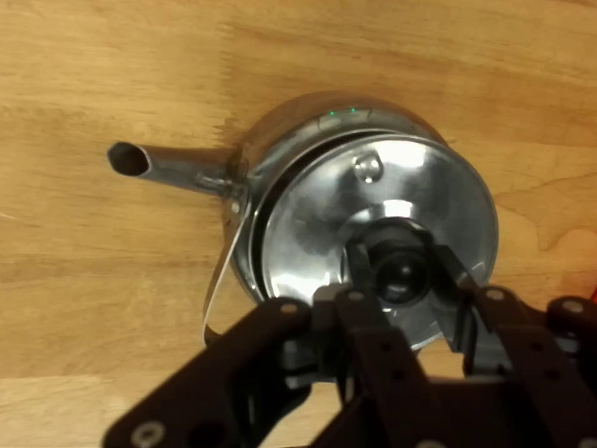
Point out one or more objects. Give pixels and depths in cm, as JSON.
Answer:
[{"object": "silver lid", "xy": [321, 227], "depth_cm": 17.1}]

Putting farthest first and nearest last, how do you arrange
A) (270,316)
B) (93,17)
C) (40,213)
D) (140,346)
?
(140,346) > (40,213) > (93,17) > (270,316)

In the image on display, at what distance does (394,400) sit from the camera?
0.079 meters

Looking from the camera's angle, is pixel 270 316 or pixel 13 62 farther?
pixel 13 62

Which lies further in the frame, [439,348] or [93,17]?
[439,348]

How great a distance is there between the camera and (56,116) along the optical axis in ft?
0.723

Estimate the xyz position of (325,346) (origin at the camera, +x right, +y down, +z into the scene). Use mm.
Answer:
(7, 32, 119)

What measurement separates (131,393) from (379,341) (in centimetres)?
23.3

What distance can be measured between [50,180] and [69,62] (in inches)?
2.25

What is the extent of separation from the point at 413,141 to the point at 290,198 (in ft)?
0.160

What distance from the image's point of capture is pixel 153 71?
221 mm

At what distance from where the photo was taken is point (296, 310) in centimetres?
11.9

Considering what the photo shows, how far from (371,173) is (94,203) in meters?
0.148

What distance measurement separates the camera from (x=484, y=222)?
0.178 m

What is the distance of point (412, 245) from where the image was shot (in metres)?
0.160

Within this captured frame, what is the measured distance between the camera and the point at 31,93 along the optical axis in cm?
21.5

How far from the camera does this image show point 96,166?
0.761ft

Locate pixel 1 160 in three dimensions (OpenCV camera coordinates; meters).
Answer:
(-0.139, -0.030, 0.223)
